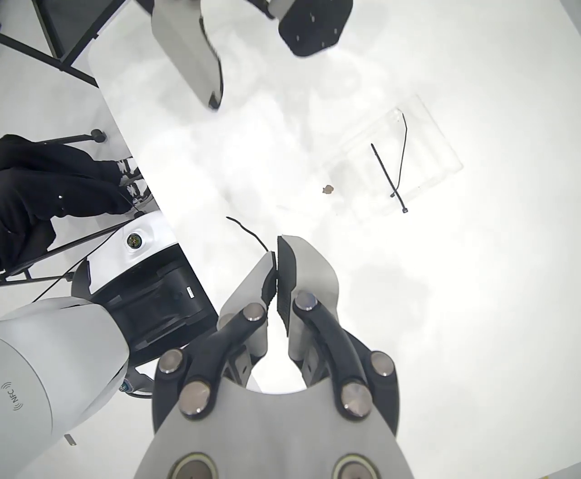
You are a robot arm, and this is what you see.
(1) Please tell me the depth of the surface at (467, 408) as seen from the camera.
Solution: The surface at (467, 408) sits about 289 millimetres away.
(2) Can you tell how much farther the camera is from the surface at (359, 215) than from the surface at (167, 446)?
Solution: Close to 236 millimetres.
(3) What depth would a depth sensor at the camera report for the surface at (449, 63)?
Solution: Close to 239 millimetres.
(4) Figure out whether the surface at (117, 260) or the surface at (263, 65) is nearer the camera.
Solution: That's the surface at (263, 65).
